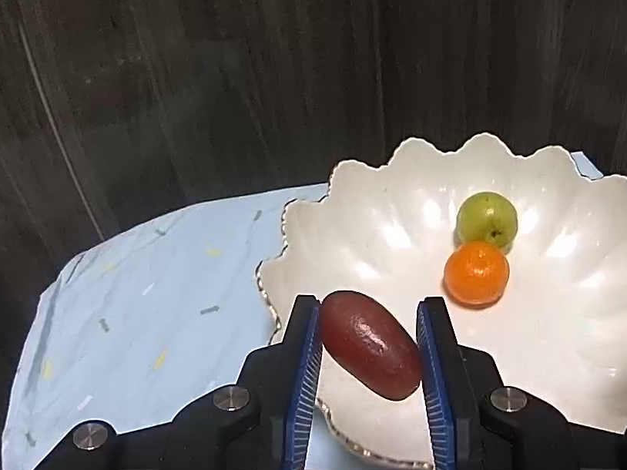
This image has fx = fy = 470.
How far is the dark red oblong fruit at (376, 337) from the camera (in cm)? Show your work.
Real size ~ 1.7 cm
Opposite edges: (345, 369), (395, 319)
Size in pixels = sqrt((395 - 345)**2 + (369 - 319)**2) = 71 px
Distance from the camera = focal length * real size / size in pixels = 470 * 1.7 / 71 = 11.3 cm
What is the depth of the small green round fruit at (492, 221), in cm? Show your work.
Real size ~ 4.7 cm
Opposite edges: (456, 216), (517, 225)
Size in pixels = sqrt((517 - 456)**2 + (225 - 216)**2) = 62 px
Distance from the camera = focal length * real size / size in pixels = 470 * 4.7 / 62 = 35.6 cm
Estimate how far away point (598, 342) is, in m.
0.282
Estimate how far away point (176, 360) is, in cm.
29.9
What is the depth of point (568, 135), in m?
0.508
